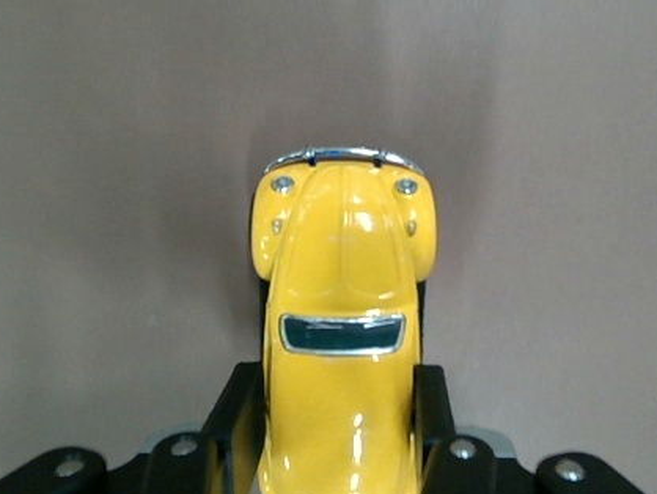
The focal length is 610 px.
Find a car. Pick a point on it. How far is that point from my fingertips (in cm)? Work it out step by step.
Where the fingertips would meet: at (342, 400), depth ≈ 16.4 cm
Car: at (341, 216), depth ≈ 14.4 cm
Forward = object depth − fingertip depth = 14.4 − 16.4 = -2.0 cm
Right of the fingertips ≈ 0.1 cm
Down from the fingertips ≈ -5.1 cm
Straight-line distance = √(forward² + right² + down²) = √((-2.0)² + 0.1² + (-5.1)²) = 5.5 cm
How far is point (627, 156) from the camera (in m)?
0.18
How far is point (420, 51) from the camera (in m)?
0.17
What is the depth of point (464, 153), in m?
0.17
